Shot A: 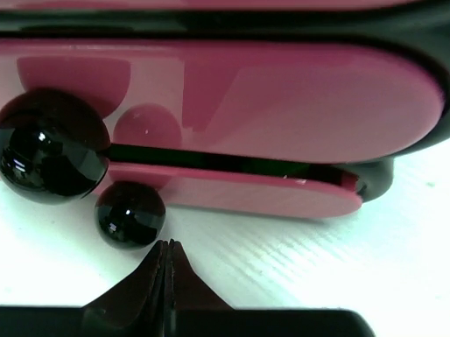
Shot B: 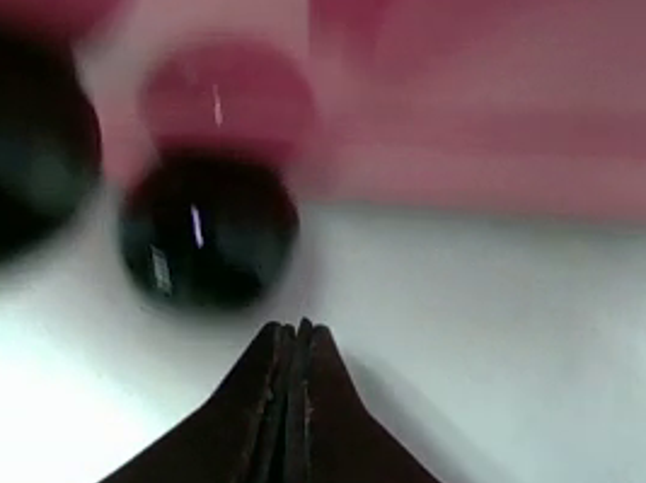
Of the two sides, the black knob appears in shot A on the left.
